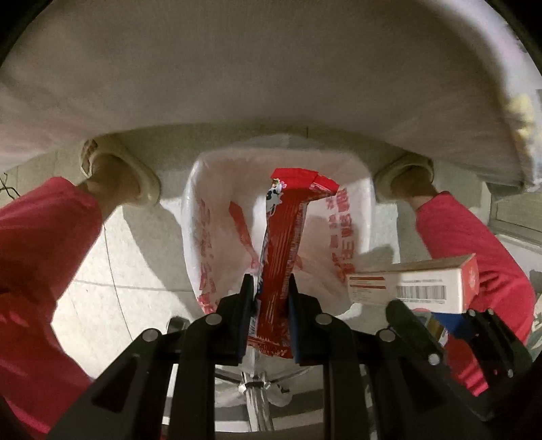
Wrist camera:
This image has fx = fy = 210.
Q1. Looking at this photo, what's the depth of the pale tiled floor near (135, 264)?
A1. 0.419 m

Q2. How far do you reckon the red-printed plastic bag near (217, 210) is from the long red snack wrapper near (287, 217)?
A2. 0.264 m

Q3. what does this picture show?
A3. a black gripper is at a long red and black wrapper, with a pale plastic bag and a tiled floor behind it.

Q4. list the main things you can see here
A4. gripper, wrapper, plastic bag, tiled floor

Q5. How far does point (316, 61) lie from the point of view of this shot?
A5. 0.077 m

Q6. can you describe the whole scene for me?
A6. it's a close view looking toward a pale tiled floor, with black gripper fingers coming up from the bottom around a shiny red and black wrapper. a whitish plastic bag with red markings is behind the wrapper. there are red shapes on both sides and a big blurry grey shape across the top.

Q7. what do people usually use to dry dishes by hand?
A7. a dish towel

